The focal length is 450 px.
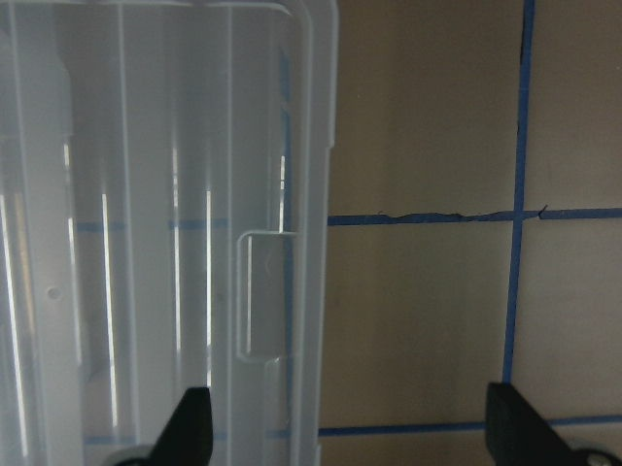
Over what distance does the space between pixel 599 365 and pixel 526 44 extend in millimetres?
357

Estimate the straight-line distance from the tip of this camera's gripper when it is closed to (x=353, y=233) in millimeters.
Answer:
312

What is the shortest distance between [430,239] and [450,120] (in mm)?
121

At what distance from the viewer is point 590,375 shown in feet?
1.647

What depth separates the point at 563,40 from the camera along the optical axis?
17.08 inches

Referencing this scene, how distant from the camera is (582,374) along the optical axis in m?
0.501

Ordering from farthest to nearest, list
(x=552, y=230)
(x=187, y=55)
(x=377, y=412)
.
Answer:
1. (x=377, y=412)
2. (x=552, y=230)
3. (x=187, y=55)

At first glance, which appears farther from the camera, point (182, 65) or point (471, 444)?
point (471, 444)

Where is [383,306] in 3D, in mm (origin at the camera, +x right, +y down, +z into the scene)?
(71, 82, 480)

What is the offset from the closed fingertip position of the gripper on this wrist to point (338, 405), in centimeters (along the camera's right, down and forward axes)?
(1.4, 13.5, 34.1)

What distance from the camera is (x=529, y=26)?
0.431 metres

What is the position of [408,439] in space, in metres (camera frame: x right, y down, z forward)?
(0.104, 0.238, 0.510)

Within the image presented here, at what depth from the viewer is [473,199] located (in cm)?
46.1

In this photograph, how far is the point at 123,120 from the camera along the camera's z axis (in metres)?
0.437

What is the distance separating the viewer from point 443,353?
1.615ft

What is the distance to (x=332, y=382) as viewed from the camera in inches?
19.48

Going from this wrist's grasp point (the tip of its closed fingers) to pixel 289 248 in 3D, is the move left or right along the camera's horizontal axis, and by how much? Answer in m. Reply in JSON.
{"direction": "left", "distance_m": 0.040}

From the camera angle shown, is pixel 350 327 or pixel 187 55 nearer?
pixel 187 55

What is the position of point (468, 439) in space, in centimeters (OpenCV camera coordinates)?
(17.4, 23.9, 51.2)

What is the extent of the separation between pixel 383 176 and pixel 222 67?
190 mm

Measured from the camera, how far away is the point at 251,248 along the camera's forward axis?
465 millimetres

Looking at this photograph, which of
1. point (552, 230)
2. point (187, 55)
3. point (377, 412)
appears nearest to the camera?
point (187, 55)

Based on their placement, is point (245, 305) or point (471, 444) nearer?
point (245, 305)

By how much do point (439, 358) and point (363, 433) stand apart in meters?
0.121

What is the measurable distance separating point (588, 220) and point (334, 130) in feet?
0.924

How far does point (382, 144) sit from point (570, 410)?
0.372m

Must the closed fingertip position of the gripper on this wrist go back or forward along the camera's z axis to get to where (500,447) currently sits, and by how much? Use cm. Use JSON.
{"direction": "back", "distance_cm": 2.4}
